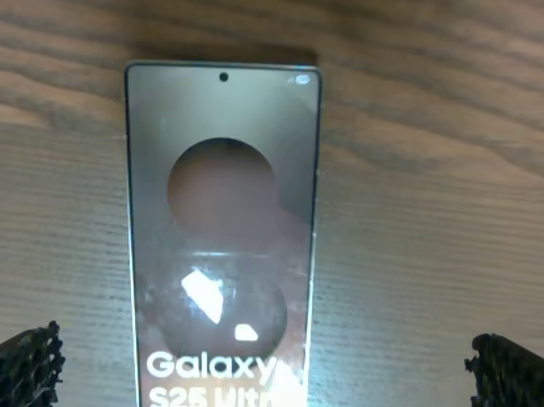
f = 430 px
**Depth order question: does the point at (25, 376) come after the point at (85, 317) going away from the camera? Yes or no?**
no

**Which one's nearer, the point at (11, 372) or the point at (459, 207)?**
the point at (11, 372)

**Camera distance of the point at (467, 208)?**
around 19.2 centimetres

